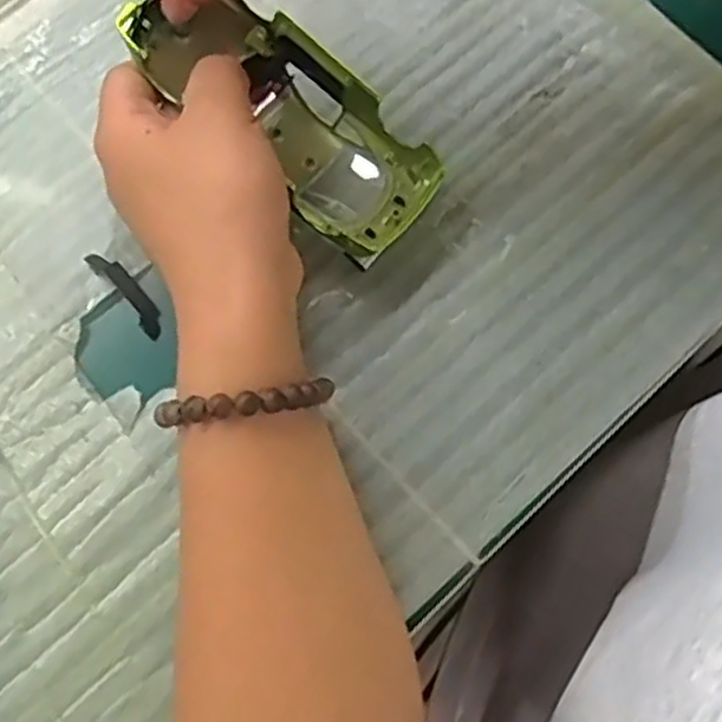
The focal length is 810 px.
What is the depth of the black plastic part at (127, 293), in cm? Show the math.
Opposite edges: (90, 254), (159, 336)
True span ≈ 4.3 cm
Apparent span = √((159 - 90)² + (336 - 254)²) = 107 px
Depth = focal length × true span / apparent span = 810 × 4.3 / 107 = 32.6 cm
